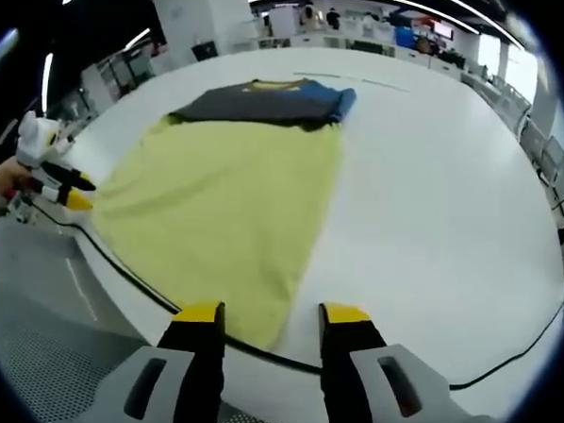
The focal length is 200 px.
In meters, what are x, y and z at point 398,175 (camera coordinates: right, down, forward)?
(0.120, -0.038, 0.179)

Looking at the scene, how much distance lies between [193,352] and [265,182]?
156 mm

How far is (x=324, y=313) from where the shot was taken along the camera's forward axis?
0.304 feet

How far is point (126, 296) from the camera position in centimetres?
13.0

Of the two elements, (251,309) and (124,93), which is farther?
(124,93)

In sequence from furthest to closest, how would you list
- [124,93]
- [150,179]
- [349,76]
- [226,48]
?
[124,93], [226,48], [349,76], [150,179]

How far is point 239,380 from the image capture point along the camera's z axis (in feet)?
0.30

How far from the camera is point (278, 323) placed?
11.4 centimetres

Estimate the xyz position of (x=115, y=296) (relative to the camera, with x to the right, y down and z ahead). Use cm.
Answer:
(-16.0, 8.1, 13.0)

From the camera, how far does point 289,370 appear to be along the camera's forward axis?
0.10 m

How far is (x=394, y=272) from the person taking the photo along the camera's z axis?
0.12 meters

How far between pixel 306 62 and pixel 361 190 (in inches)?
22.51

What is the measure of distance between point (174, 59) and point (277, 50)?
61.18 inches

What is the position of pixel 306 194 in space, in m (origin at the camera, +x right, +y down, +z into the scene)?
(0.021, -0.015, 0.175)

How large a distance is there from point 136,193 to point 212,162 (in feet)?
0.38

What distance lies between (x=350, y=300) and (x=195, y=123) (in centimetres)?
34.5

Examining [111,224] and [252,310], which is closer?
[252,310]

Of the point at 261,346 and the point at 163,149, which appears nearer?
the point at 261,346

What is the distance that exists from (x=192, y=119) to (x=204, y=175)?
17.9 centimetres

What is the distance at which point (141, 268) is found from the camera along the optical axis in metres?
0.15

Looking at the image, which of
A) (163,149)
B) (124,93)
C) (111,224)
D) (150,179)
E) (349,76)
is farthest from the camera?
(124,93)

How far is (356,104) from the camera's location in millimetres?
282

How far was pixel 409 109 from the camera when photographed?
274 mm
